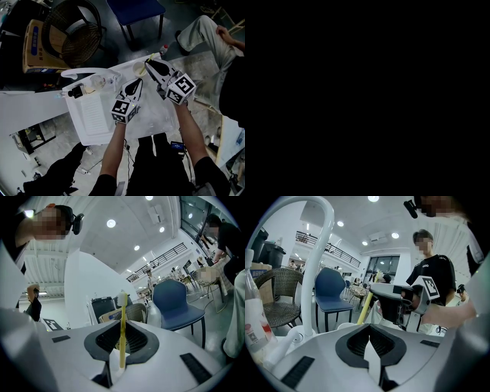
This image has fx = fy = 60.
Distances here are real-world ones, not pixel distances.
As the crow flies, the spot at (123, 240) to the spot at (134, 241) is 93 cm.
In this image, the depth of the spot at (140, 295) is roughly 419 cm.
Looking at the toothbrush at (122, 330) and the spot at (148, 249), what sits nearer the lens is the toothbrush at (122, 330).
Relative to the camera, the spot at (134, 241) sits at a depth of 391 cm.
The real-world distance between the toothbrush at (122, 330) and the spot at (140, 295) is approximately 429 cm.
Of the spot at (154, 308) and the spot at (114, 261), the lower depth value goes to the spot at (154, 308).
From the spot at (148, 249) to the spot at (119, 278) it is 466 cm.
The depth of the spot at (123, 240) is 376 cm.
